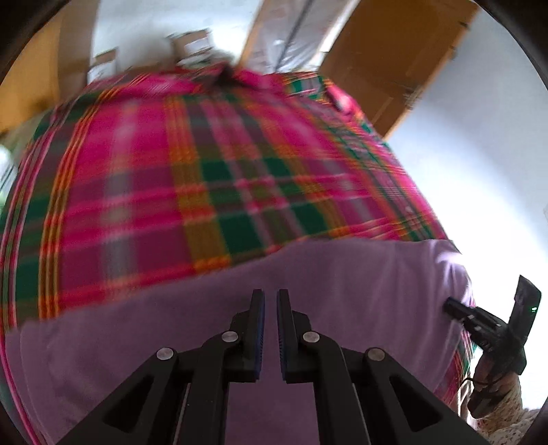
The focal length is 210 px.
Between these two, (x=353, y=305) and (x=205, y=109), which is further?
(x=205, y=109)

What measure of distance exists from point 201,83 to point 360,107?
1317mm

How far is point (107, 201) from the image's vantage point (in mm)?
150

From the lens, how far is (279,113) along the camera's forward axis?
13.42 inches

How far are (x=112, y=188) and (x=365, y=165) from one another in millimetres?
397

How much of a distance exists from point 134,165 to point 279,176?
16.8 cm

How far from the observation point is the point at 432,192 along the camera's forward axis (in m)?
1.12

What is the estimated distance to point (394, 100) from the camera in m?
0.91

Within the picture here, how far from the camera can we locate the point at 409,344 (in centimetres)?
17.2

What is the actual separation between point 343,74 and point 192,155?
1.69m

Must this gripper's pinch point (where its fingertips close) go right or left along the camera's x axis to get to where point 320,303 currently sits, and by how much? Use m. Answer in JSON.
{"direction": "right", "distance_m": 0.037}

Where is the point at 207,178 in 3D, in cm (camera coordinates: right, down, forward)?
(-6.6, -6.4, 20.4)

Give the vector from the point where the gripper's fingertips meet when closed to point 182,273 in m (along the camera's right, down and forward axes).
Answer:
(-0.068, -0.010, 0.018)

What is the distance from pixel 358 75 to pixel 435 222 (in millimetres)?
1381

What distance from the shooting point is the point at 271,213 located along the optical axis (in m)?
0.21

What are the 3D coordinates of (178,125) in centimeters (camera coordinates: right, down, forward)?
(-12.6, -15.5, 23.2)

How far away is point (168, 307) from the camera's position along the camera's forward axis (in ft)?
0.38

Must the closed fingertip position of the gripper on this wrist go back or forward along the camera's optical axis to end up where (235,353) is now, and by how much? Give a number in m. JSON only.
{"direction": "back", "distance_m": 0.058}

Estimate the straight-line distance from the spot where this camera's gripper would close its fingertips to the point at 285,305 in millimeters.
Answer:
29

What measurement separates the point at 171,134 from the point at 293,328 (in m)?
0.26

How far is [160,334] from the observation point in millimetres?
106

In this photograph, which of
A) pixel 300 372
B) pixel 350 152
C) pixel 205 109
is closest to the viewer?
pixel 300 372

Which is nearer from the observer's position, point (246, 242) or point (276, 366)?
point (276, 366)

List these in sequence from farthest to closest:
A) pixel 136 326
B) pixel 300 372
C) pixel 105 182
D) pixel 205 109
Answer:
pixel 205 109, pixel 105 182, pixel 136 326, pixel 300 372

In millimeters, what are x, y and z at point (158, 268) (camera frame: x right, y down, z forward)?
(-86, 21, 143)

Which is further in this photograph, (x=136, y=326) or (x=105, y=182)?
(x=105, y=182)

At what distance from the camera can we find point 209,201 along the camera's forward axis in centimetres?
19.1
